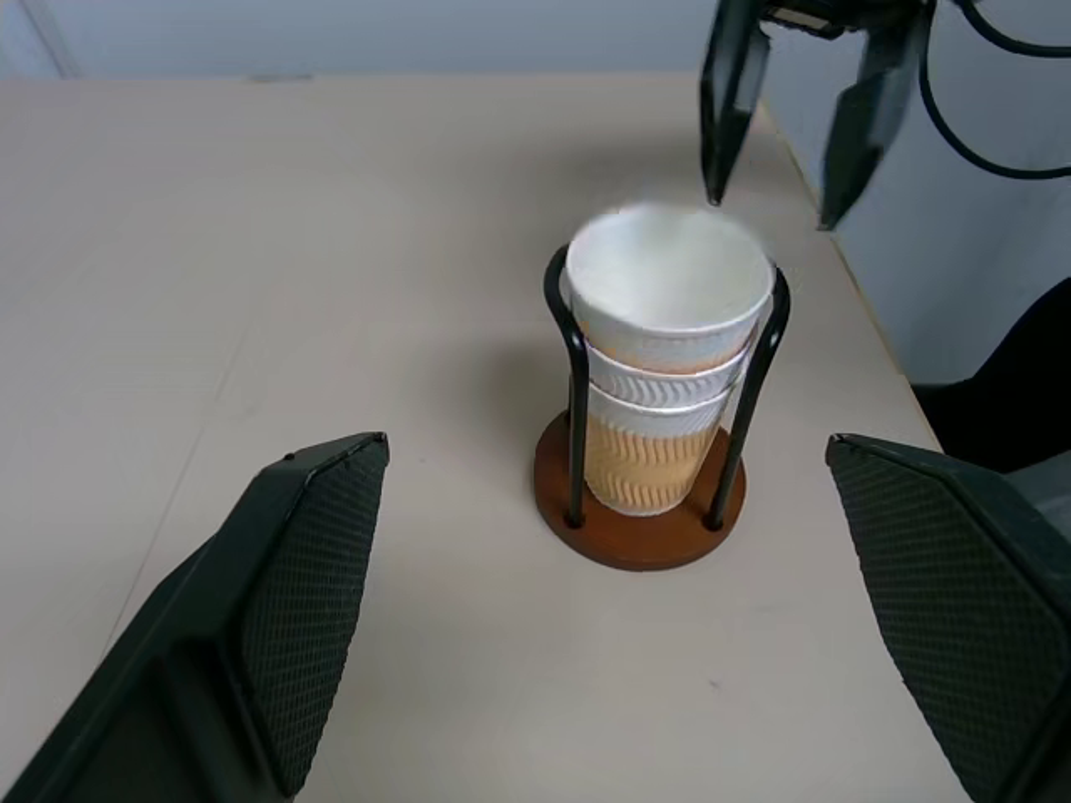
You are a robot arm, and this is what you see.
(1) Suppose the fingers open to 3 cm. Is the cup too wide to slip between them? Return JSON.
Solution: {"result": true}
(2) In the image, does the holder seen at x=671, y=539 appear up or down from the cup? Return JSON.
Solution: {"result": "down"}
